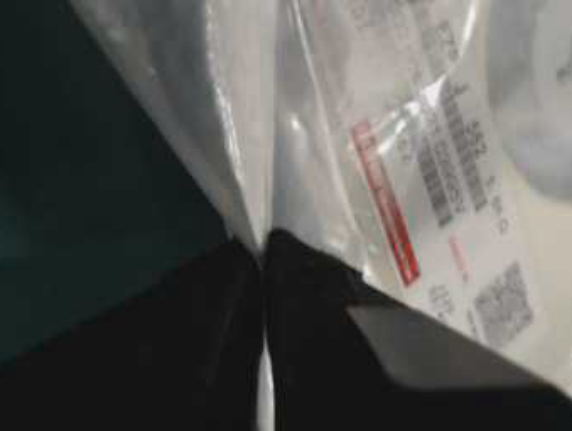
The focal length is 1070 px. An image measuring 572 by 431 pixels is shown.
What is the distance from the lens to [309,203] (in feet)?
0.571

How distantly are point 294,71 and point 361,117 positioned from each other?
0.58 inches

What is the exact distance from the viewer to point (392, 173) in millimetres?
182

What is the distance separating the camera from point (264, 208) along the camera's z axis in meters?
0.166

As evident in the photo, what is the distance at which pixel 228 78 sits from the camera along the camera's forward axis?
0.163 metres

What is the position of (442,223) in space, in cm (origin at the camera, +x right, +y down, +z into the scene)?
(2.8, 0.1, 18.8)

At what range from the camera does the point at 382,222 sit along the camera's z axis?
182mm

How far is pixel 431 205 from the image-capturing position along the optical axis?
0.186 meters

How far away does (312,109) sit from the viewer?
17.3 cm

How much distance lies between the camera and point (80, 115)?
0.149 metres

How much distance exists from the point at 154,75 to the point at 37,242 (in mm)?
33

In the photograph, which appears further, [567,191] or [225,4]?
[567,191]

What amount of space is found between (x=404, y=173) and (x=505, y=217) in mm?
25

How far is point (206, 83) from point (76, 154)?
25 mm

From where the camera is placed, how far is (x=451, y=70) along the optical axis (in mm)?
186

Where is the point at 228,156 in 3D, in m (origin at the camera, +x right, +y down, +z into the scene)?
(-0.009, -0.009, 0.164)

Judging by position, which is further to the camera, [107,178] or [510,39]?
[510,39]

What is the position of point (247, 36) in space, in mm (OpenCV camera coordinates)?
(-6, -28, 165)

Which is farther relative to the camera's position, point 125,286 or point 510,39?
point 510,39

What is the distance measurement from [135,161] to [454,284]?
0.066 metres

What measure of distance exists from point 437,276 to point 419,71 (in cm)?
3.6
